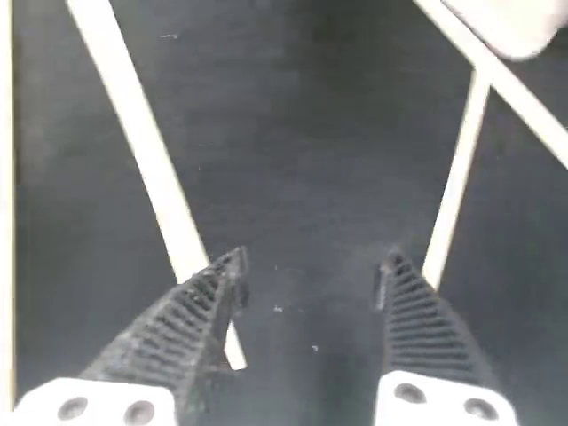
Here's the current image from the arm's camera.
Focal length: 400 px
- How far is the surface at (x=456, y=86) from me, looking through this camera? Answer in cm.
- Roughly 18.2 centimetres.
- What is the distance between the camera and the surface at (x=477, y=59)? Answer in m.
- Close to 0.183 metres.
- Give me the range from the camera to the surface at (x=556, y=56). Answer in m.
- Approximately 0.186 metres.
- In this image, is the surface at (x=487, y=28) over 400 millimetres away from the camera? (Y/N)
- N.
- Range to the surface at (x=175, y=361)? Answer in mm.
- 85 millimetres, roughly.
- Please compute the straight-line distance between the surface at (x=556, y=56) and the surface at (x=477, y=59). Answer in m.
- Around 0.039 metres, point to point.
